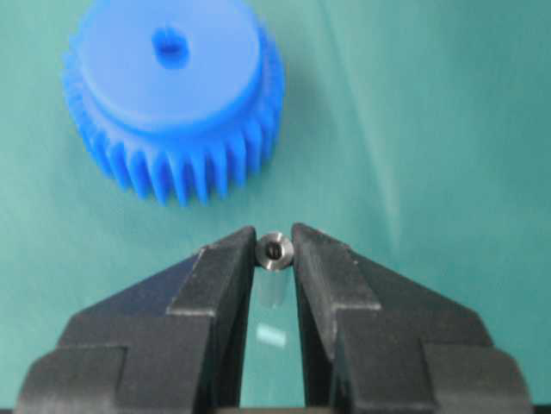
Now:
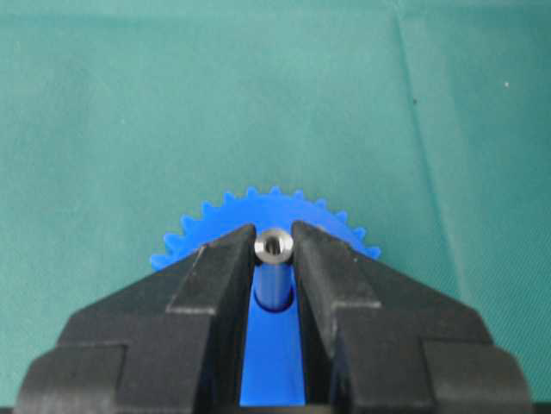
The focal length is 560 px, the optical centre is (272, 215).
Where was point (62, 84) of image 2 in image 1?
out of view
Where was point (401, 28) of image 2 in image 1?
out of view
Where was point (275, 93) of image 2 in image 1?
out of view
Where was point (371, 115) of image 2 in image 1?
out of view
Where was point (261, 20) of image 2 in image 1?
out of view
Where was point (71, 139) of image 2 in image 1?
out of view
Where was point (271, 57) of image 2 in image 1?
out of view
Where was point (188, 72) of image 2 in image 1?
out of view
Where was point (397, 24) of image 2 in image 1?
out of view
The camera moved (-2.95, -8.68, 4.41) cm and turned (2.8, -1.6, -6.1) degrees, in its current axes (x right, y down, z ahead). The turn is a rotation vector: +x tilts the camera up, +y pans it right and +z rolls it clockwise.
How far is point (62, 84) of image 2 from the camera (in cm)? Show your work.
Same point in image 1: out of view, so can't triangulate
Estimated depth: about 22.5 cm
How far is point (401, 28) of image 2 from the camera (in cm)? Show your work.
Same point in image 1: out of view, so can't triangulate
Estimated depth: about 24.4 cm
